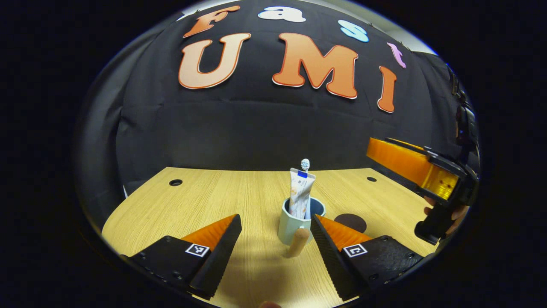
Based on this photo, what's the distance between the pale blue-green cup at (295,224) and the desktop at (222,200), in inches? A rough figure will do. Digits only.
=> 11
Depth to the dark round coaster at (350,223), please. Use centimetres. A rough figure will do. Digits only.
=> 29
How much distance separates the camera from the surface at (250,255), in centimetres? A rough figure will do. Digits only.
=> 21
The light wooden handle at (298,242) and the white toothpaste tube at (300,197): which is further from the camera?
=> white toothpaste tube
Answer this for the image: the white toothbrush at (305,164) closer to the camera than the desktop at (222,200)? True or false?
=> true
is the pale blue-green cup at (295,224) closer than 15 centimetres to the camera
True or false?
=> false
